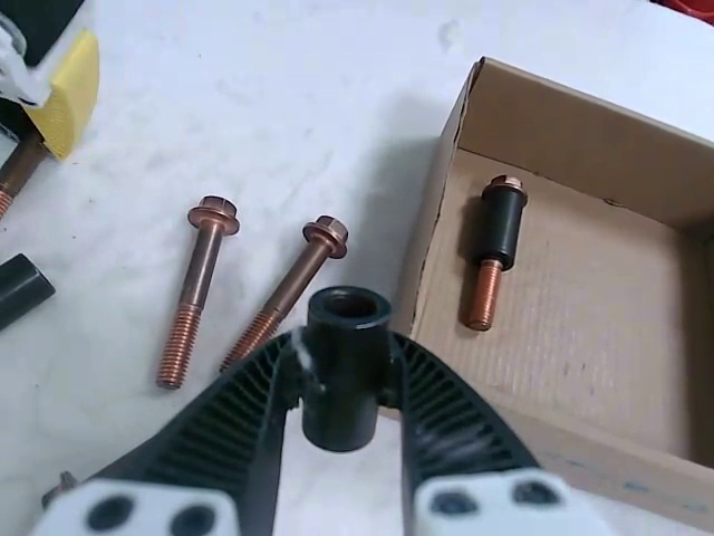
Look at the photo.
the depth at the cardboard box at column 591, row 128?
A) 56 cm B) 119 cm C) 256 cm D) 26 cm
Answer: D) 26 cm
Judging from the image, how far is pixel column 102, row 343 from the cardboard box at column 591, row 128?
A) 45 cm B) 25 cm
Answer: B) 25 cm
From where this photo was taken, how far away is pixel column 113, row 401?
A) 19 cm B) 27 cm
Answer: A) 19 cm
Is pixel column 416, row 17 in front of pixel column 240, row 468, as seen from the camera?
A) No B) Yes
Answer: A) No
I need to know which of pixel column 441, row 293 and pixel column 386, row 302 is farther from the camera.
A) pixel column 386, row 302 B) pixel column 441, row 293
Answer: B) pixel column 441, row 293
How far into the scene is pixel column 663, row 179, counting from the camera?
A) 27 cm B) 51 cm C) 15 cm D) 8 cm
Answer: A) 27 cm
